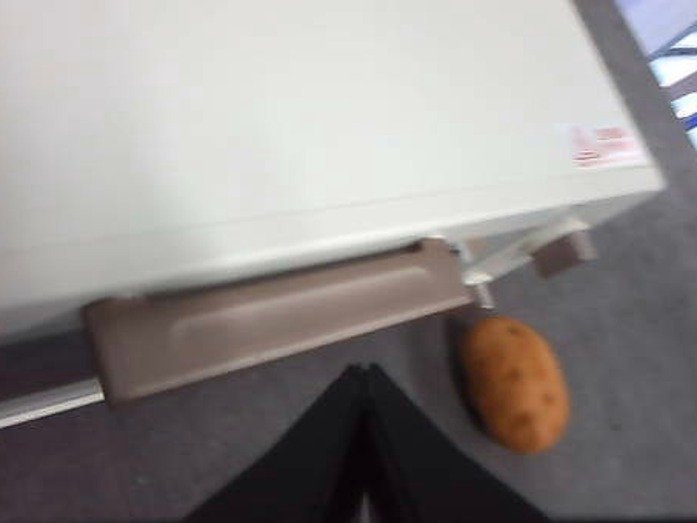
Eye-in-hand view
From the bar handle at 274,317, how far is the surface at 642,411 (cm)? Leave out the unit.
48

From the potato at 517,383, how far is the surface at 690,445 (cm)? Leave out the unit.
25

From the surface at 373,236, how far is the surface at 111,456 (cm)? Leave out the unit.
21

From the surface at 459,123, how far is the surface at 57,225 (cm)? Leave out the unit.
16

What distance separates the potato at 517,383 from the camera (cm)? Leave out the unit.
45

